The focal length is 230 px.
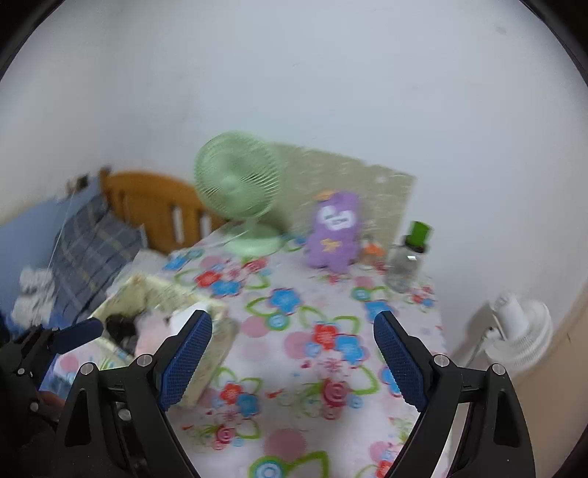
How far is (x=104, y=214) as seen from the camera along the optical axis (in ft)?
3.108

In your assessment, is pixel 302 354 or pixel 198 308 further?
pixel 302 354

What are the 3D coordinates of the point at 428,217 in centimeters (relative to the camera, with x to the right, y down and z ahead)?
(40.9, -10.2, 58.6)

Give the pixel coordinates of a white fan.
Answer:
(522, 338)

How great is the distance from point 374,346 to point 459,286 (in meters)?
0.487

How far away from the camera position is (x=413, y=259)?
1.690 ft

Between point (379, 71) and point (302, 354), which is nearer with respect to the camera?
point (302, 354)

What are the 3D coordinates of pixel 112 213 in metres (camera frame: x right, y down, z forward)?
(-1.074, -0.228, 1.028)

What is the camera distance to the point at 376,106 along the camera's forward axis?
0.493 metres

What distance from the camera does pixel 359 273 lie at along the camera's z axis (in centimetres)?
62.4

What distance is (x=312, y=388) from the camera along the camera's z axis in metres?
0.325

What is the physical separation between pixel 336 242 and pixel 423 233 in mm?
228

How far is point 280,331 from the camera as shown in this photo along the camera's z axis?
424mm

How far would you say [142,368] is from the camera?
62mm

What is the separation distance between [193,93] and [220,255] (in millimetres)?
609

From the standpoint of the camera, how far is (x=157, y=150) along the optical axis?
785mm

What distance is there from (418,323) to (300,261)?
0.360 metres

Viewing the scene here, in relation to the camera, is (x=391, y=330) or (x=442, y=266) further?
(x=442, y=266)
